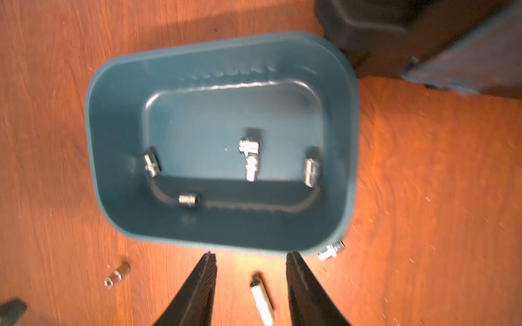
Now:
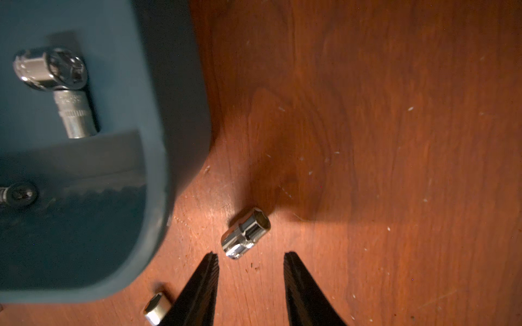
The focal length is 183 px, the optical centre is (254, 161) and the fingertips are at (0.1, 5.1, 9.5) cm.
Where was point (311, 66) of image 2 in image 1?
[379, 169]
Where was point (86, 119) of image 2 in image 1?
[256, 171]
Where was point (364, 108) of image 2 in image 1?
[404, 194]
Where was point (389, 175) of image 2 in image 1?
[414, 230]
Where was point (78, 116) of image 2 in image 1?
[254, 169]
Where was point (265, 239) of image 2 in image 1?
[338, 255]
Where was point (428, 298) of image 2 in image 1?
[432, 309]
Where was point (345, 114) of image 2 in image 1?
[393, 194]
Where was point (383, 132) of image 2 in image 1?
[412, 207]
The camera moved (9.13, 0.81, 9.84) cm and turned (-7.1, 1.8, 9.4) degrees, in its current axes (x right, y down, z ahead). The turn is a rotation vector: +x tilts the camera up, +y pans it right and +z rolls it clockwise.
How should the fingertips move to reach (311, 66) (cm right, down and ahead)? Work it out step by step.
Match in image 1: (379, 169)
Lens distortion: small, but non-square pixels can throw off triangulation
Depth ≈ 8.9 cm
Right of the camera ≈ 2.8 cm
Down from the camera ≈ -4.3 cm
Offset = (right, down, depth) − fingertips = (2.8, -4.3, 8.9) − (0.1, 5.1, 9.5) = (2.7, -9.4, -0.6) cm
Would closing now pinch that exact spot? no
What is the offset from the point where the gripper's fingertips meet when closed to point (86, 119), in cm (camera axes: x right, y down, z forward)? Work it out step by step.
Match in image 1: (256, 171)
Lens distortion: small
With the camera's turn undone = (256, 171) rotated by (7.1, -1.8, -9.4) degrees = (250, 148)
Shift in x = 250 − 86 = 164 px
Pixels from centre = 250 − 254 = -4 px
Depth = (focal length × move right − pixels from centre × move ahead) ÷ shift = (183 × 9.13 − (-4) × 9.84) ÷ 164 = (1670.79 − (-39.36)) ÷ 164 = 1710.15 ÷ 164 = 10.4 cm
Right of the camera ≈ -9.6 cm
Down from the camera ≈ -2.2 cm
Offset = (right, down, depth) − fingertips = (-9.6, -2.2, 10.4) − (0.1, 5.1, 9.5) = (-9.7, -7.3, 0.9) cm
Would closing now pinch that exact spot? no
